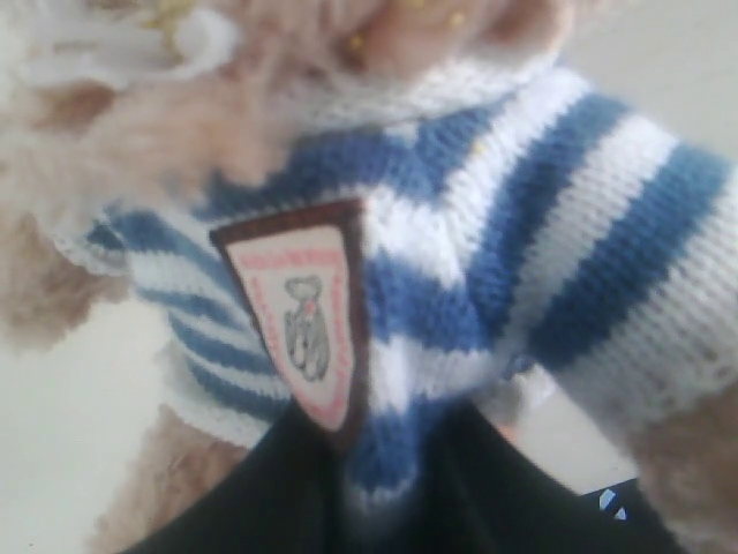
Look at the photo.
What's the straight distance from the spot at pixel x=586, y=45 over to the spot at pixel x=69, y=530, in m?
0.409m
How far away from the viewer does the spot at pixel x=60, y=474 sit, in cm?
35.1cm
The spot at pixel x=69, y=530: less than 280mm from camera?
no
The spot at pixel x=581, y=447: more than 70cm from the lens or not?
no
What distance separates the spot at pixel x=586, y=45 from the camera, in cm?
22.1cm
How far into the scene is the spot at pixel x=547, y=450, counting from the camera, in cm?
29.1cm
